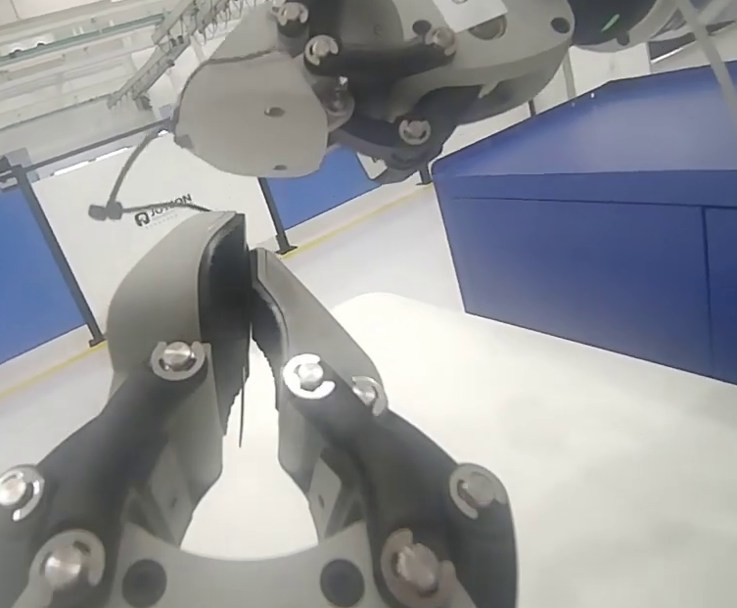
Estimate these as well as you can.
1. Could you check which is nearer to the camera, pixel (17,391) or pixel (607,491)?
Pixel (607,491)
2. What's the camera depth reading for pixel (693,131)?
About 20.7 inches
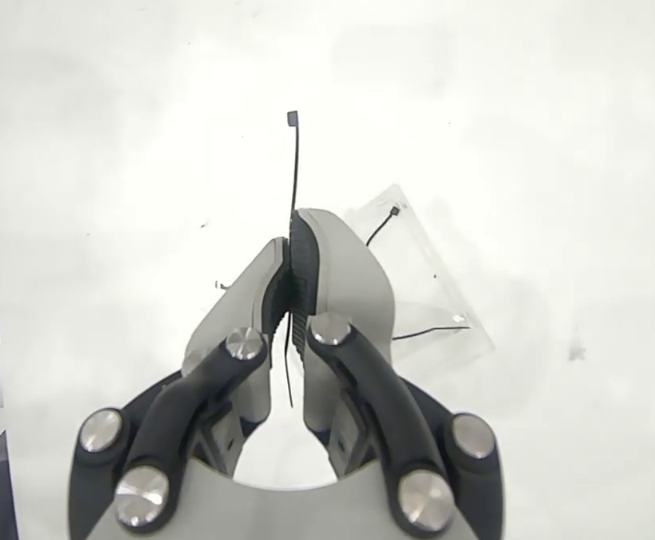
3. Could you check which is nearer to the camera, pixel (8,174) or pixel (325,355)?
Pixel (325,355)
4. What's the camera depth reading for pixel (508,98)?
About 8.3 inches
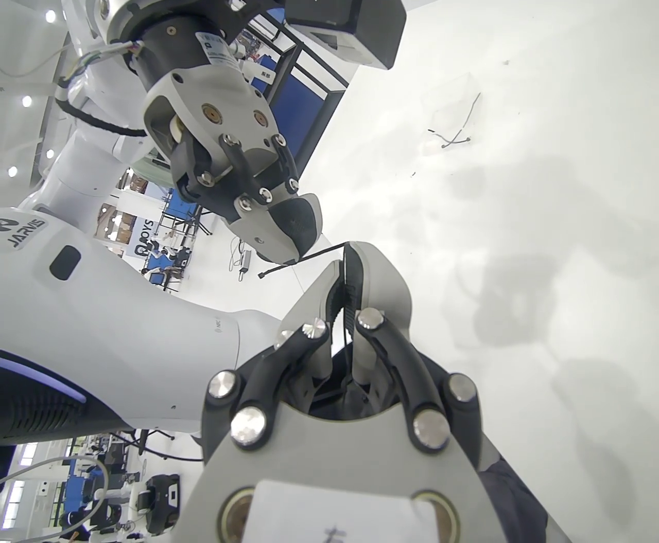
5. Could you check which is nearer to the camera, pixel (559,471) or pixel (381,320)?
Pixel (381,320)
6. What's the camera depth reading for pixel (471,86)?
About 15.3 inches
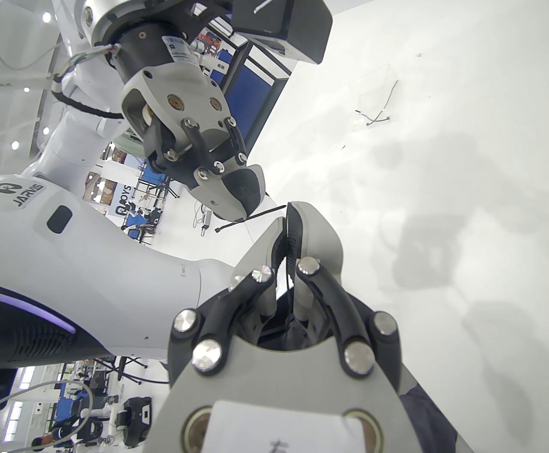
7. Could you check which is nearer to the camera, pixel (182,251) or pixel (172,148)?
Pixel (172,148)
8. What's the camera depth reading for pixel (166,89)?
About 5.1 inches
